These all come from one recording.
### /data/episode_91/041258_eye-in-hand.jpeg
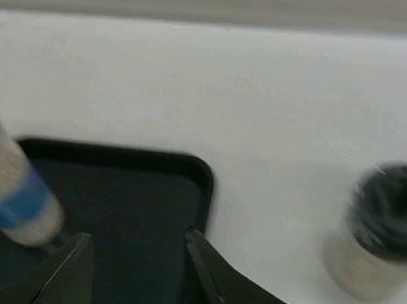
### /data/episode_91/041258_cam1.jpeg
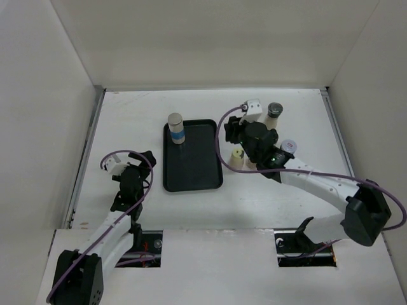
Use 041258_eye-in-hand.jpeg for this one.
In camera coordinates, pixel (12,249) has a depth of 0.415 meters.
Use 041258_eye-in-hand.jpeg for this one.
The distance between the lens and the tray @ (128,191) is 0.442 meters.
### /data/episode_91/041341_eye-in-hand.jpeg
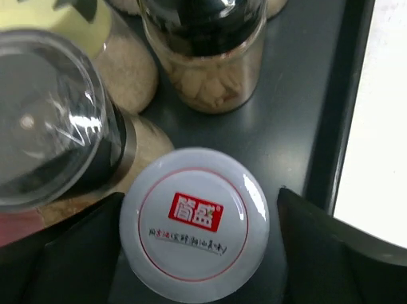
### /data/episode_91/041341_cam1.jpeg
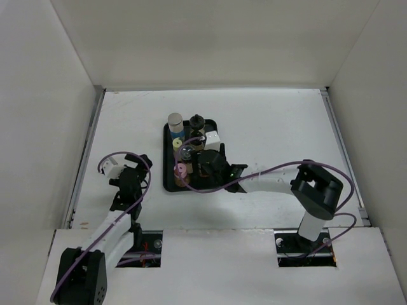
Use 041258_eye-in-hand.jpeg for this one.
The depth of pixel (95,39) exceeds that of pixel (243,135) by 0.105 meters.
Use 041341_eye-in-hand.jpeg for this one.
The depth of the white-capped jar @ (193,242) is 0.122 meters.
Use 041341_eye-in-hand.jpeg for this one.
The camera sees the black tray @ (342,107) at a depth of 0.215 meters.
